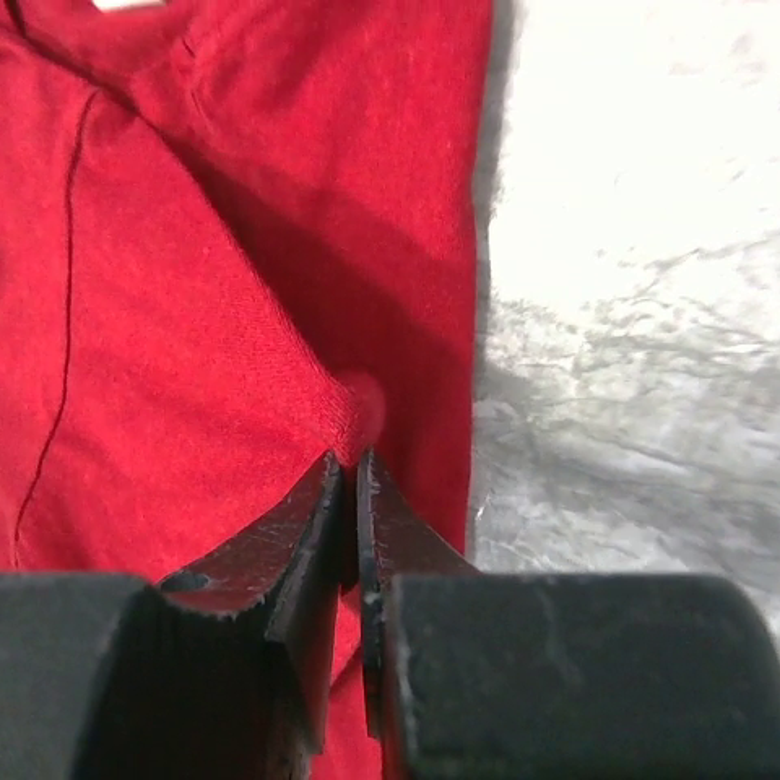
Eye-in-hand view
Prompt: How far is the red cloth near column 200, row 275 laterally from where the fingertips are?
Response: 0.052 metres to the left

Prompt: What's the approach-axis offset to the red cloth near column 200, row 275 from the fingertips?
Response: 0.079 metres

